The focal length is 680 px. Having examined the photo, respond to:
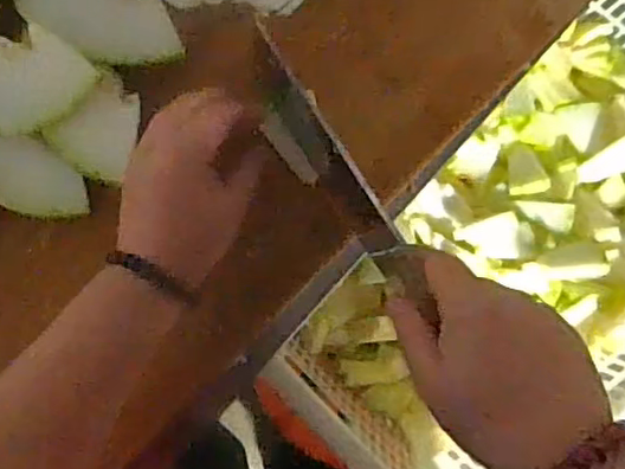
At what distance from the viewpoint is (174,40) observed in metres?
0.465

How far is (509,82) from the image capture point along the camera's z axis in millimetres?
495

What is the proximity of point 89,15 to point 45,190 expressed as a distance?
0.421ft

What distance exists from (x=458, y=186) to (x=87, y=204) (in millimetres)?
414

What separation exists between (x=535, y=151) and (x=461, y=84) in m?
0.327

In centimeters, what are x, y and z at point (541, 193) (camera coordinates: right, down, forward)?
(23.0, -4.5, 78.1)

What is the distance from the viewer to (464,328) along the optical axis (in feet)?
1.157

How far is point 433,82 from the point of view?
48.2 cm

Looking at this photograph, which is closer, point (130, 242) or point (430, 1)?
point (130, 242)

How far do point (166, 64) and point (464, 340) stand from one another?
266mm

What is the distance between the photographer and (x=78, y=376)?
1.226 ft

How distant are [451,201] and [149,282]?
42.8 centimetres

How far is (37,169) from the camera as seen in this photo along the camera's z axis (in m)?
0.455

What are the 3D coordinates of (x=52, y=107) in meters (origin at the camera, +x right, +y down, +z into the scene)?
(-0.182, -0.089, 0.446)

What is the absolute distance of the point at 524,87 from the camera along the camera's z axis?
79.5cm

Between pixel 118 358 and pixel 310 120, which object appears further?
pixel 310 120

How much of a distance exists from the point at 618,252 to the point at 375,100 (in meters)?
0.376

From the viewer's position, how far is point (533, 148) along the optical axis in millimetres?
780

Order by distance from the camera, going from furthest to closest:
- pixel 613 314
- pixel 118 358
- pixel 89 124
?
1. pixel 613 314
2. pixel 89 124
3. pixel 118 358

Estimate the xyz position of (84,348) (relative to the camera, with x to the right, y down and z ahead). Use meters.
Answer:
(-0.132, 0.066, 0.377)

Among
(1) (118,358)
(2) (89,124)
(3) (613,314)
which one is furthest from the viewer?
(3) (613,314)

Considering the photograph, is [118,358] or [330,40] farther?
[330,40]

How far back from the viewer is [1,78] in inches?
17.39
